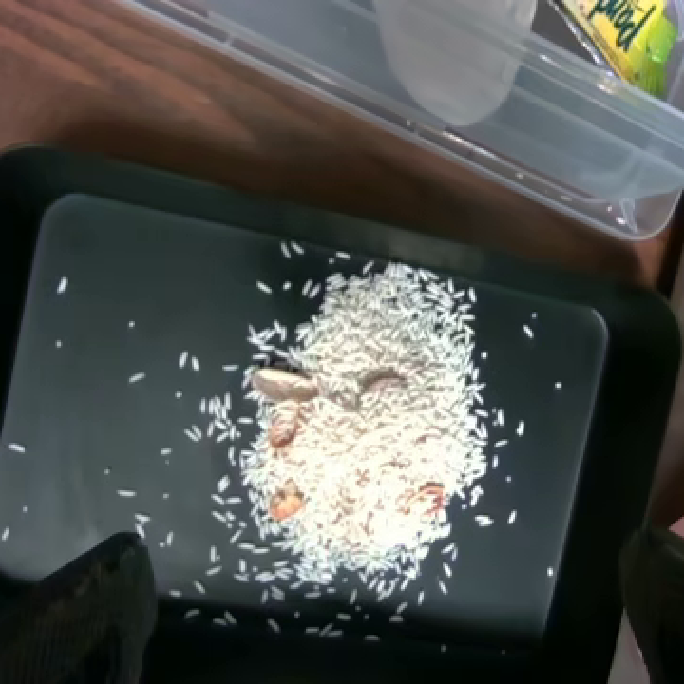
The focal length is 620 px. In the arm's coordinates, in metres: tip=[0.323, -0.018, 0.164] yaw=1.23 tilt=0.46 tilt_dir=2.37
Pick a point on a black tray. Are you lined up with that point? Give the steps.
Black tray: at (160, 244)
Spot straight below the gripper: (300, 408)
Error right in the picture ~ -0.056 m
Error up in the picture ~ 0.067 m
Picture right, in the arm's axes = (cos(yaw), sin(yaw)) = (cos(1.23), sin(1.23)) = (0.334, 0.942)
Picture up, in the arm's axes = (-sin(yaw), cos(yaw)) = (-0.942, 0.334)
Move = error right * picture right + error up * picture up = -0.056 * (0.334, 0.942) + 0.067 * (-0.942, 0.334) = (-0.082, -0.030) m
Target = tip + move = (0.323, -0.018) + (-0.082, -0.030) = (0.241, -0.048) m
Length of the move = sqrt((-0.082)**2 + (-0.030)**2) = 0.087 m
Lined up (within 0.02 m)? 0.087 >= 0.02, so no
